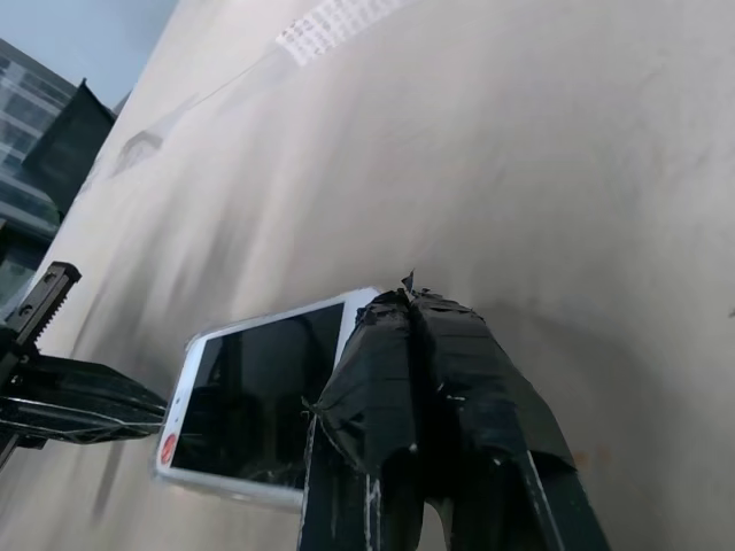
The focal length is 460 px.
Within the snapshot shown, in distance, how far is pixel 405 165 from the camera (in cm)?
14.7

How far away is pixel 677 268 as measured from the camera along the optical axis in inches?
3.32

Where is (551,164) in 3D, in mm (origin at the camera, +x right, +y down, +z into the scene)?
(47, -27, 111)

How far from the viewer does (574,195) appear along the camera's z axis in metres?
0.10

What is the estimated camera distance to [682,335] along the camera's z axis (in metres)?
0.08

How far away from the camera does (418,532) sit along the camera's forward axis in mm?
61

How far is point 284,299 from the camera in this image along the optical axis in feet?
0.54

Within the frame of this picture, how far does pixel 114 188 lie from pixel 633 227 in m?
0.44

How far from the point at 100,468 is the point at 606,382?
0.22m

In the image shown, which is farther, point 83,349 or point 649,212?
point 83,349

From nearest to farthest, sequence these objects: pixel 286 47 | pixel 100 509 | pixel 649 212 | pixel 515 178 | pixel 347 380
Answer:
pixel 347 380 → pixel 649 212 → pixel 515 178 → pixel 100 509 → pixel 286 47

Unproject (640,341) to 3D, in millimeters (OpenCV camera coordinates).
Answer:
(52, 12, 84)

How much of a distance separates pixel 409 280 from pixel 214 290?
0.369ft

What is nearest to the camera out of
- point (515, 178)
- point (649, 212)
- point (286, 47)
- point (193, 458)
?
point (649, 212)

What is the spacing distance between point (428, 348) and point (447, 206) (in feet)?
0.21

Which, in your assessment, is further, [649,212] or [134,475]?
[134,475]

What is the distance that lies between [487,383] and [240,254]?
0.16 metres

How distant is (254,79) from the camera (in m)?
0.27

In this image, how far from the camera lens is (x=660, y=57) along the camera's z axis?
10.4cm

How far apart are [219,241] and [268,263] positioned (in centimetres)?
4.9

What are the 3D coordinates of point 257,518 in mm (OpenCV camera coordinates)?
(-29, 69, 127)

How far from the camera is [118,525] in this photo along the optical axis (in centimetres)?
17.8

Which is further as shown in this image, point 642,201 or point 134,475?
point 134,475
